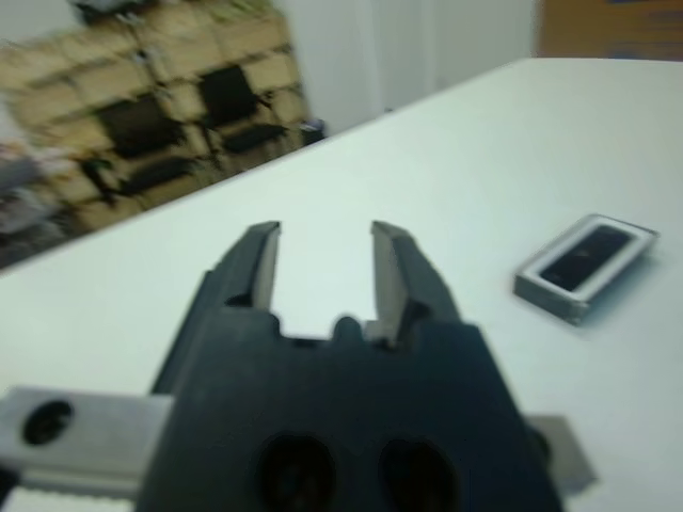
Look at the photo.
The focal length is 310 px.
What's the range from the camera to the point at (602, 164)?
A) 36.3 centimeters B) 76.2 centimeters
A
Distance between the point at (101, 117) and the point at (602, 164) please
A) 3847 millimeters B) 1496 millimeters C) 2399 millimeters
C
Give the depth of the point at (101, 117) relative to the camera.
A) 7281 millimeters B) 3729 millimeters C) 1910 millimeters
C
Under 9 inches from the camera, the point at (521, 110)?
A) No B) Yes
A
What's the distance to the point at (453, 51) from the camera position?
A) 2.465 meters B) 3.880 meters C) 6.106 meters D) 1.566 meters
A
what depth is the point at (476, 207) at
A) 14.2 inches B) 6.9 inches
A
